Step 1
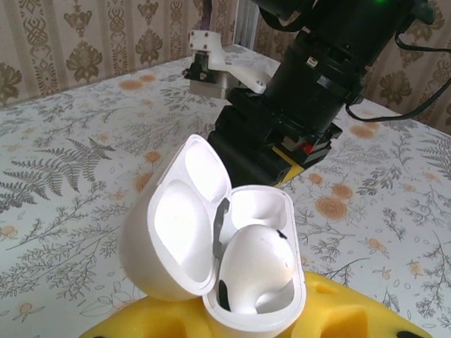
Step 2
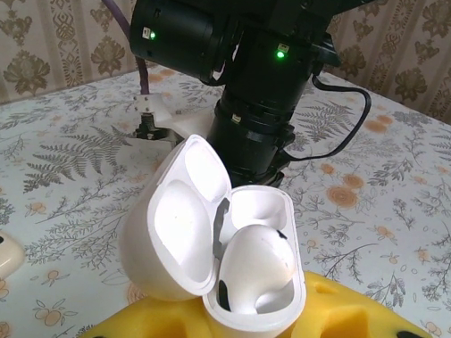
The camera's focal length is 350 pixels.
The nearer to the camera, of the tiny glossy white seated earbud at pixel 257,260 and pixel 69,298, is the tiny glossy white seated earbud at pixel 257,260.
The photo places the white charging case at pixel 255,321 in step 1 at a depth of 2.5 in.
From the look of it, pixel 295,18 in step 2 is 7.7 in from the camera.
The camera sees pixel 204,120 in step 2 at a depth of 12.2 in.
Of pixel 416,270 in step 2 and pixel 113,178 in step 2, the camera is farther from pixel 113,178 in step 2.
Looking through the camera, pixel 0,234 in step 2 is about 12.6 in away.
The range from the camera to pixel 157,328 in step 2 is 2.7 in.
